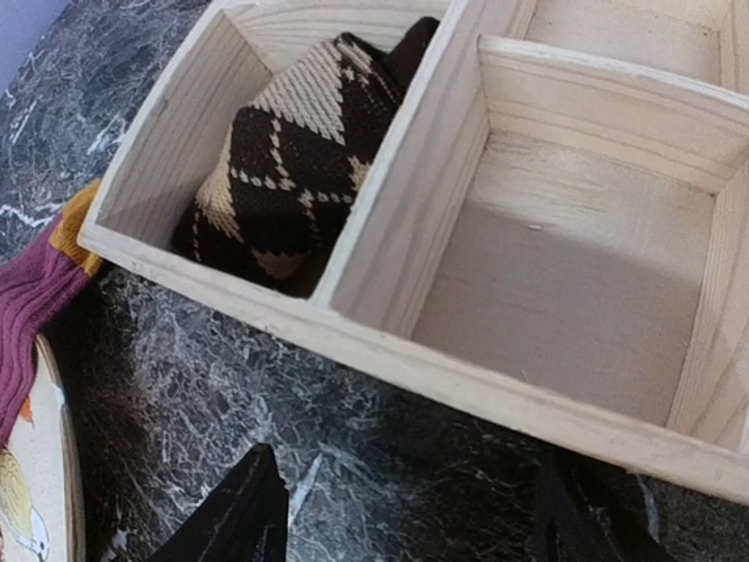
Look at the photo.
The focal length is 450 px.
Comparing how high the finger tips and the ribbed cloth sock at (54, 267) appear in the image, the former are lower.
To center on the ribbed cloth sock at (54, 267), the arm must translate left.
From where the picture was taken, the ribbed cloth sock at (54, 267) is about 14 cm away.
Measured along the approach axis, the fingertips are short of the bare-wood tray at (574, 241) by 6 cm.
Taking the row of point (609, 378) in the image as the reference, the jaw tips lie below it.
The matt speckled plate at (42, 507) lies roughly 17 cm from the fingertips.
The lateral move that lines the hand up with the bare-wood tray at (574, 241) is 4 cm to the right.
